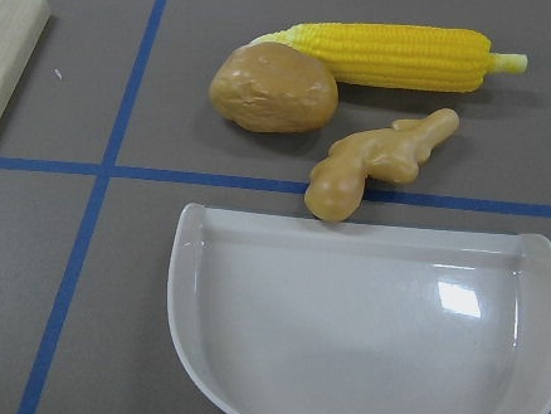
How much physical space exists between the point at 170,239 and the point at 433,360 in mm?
186

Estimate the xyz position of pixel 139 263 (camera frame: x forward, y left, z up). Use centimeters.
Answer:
(38.7, 9.0, -3.8)

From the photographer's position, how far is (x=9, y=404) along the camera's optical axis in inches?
13.23

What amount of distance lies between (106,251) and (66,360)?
0.250 feet

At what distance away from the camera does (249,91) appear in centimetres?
41.2

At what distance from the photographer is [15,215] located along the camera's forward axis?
1.333 ft

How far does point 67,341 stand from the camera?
0.36 m

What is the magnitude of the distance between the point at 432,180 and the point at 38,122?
0.30 meters

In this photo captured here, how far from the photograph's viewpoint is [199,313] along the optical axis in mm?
365

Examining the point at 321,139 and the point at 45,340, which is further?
the point at 321,139

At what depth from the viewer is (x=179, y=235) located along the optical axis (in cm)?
35.5

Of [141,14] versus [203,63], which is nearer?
[203,63]

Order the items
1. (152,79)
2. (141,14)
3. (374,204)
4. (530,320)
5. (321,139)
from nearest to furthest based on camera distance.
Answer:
(530,320)
(374,204)
(321,139)
(152,79)
(141,14)

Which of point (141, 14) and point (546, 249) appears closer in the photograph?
point (546, 249)

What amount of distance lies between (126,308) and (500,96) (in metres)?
0.33

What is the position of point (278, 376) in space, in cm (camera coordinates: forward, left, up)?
(34.6, -0.2, -10.1)

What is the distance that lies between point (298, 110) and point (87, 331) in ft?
0.67

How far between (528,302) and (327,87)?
196mm

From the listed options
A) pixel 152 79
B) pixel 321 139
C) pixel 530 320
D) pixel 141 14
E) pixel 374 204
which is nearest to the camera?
pixel 530 320

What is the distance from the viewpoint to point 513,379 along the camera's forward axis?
34.3cm

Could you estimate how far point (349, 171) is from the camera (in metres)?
0.39

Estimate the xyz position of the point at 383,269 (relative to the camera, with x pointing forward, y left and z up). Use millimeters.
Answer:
(384, -71, -41)

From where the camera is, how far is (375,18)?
523 millimetres
